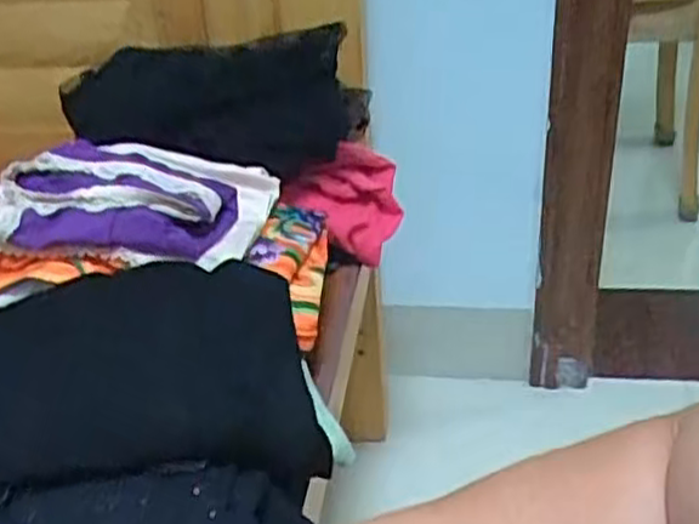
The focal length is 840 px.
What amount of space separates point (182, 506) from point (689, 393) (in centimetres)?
101.8

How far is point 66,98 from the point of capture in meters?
0.770

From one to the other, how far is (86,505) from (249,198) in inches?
11.11

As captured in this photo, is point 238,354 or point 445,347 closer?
point 238,354

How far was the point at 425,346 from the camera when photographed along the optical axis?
1.242 meters

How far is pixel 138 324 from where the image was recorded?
0.553m

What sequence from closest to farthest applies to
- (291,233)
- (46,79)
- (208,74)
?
1. (291,233)
2. (208,74)
3. (46,79)

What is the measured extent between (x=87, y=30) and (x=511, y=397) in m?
0.800

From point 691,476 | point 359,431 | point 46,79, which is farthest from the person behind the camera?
point 359,431

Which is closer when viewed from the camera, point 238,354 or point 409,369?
point 238,354

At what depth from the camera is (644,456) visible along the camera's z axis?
1.304 ft

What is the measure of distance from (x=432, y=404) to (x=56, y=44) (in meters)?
0.749

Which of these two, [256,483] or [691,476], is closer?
[691,476]

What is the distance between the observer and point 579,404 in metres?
1.287

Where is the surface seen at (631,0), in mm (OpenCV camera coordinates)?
(375, -348, 1126)

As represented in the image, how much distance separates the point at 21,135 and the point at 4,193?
411 mm

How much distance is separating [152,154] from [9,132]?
0.431 meters

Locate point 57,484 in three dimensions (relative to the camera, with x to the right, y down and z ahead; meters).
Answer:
(-0.167, 0.127, 0.476)

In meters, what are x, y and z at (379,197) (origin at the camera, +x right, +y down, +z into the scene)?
(0.028, -0.061, 0.792)

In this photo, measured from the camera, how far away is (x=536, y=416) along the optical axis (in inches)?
50.91

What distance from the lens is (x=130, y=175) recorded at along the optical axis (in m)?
0.610

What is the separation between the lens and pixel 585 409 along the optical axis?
4.240ft

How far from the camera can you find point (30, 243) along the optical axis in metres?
0.608
